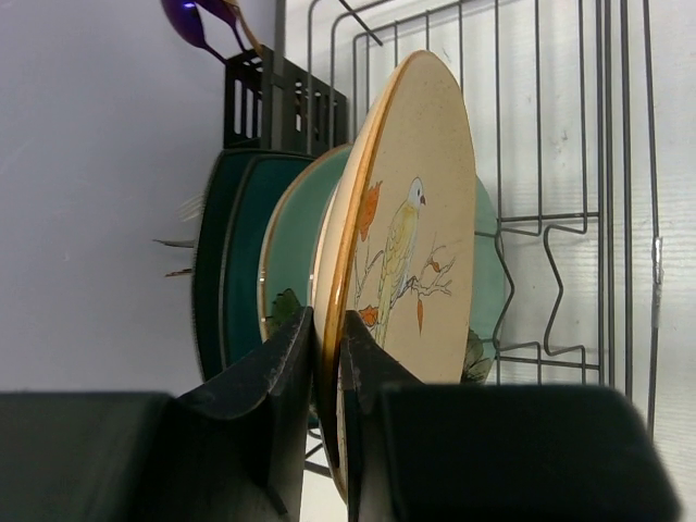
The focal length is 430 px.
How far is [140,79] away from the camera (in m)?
0.374

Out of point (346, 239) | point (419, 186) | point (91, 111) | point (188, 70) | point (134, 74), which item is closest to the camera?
point (346, 239)

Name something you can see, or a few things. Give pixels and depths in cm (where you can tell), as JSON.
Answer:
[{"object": "black wire dish rack", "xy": [566, 227]}, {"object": "cream floral plate", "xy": [419, 216], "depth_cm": 20.1}, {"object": "purple spoon", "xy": [196, 22], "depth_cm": 33.3}, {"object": "pale mint plate", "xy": [291, 249], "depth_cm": 24.9}]

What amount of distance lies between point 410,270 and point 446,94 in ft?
0.281

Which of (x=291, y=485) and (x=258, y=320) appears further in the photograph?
(x=258, y=320)

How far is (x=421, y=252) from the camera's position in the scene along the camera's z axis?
0.676ft

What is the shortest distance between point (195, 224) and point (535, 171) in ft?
1.035

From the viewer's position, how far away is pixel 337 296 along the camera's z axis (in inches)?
4.83

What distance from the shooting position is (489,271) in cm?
33.6

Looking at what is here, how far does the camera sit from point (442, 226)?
0.723 ft

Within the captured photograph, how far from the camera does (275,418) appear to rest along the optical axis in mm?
72

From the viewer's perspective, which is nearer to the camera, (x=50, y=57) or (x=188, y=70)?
(x=50, y=57)

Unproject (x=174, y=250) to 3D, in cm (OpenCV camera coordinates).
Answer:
(-16.0, -1.6, 40.2)

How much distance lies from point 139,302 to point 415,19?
1.202 ft

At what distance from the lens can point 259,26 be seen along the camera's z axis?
38.9 centimetres

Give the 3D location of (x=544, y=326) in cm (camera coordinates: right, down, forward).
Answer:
(15.9, 4.7, 33.4)

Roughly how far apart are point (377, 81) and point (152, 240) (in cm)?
26.4

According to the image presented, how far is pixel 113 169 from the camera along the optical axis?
0.353 metres
